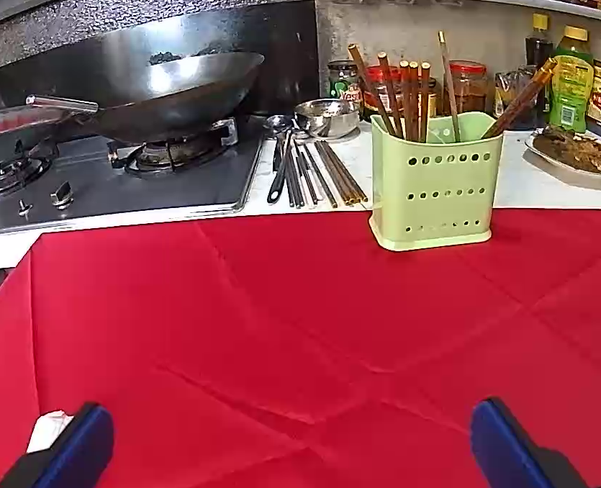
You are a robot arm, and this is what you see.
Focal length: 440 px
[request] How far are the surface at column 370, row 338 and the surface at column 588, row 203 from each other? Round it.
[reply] about 45 centimetres
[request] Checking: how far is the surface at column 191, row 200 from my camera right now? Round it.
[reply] about 63 centimetres
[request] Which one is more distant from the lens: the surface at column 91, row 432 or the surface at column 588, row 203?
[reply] the surface at column 588, row 203
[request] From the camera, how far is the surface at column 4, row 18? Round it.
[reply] about 77 centimetres
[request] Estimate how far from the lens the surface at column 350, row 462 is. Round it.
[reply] about 28 centimetres
